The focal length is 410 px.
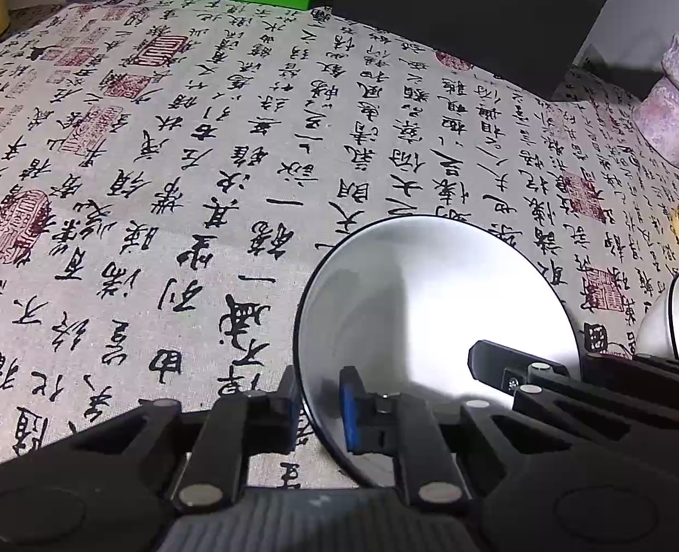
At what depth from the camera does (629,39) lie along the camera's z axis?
2.915ft

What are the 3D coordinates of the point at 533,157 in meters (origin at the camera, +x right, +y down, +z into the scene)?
(0.165, -0.100, 0.311)

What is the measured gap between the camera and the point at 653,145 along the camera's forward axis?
0.404 metres

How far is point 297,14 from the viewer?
36.9 centimetres

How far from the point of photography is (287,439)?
101mm

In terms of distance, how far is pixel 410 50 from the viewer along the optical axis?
0.364 meters

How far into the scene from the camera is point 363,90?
31.1 cm

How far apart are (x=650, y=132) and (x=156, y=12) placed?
1.998ft

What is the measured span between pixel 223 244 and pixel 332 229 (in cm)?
6.2

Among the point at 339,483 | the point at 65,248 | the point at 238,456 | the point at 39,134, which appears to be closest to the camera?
the point at 238,456

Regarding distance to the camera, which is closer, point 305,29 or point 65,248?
point 65,248

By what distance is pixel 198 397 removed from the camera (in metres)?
0.171

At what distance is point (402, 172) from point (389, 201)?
3.0cm

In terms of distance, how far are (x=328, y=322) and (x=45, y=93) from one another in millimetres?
312

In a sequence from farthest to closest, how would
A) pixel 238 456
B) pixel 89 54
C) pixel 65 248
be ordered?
pixel 89 54 > pixel 65 248 > pixel 238 456

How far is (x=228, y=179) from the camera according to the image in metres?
0.236

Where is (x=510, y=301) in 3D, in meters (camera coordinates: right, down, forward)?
(0.076, 0.011, 0.172)

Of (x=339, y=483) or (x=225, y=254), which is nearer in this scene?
(x=339, y=483)

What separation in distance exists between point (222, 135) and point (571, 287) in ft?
0.837

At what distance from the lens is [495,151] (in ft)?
0.996

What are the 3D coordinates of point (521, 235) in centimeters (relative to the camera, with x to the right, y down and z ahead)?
(12.4, -2.7, 26.0)

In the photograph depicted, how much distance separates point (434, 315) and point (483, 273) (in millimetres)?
30

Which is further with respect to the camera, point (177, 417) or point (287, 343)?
point (287, 343)
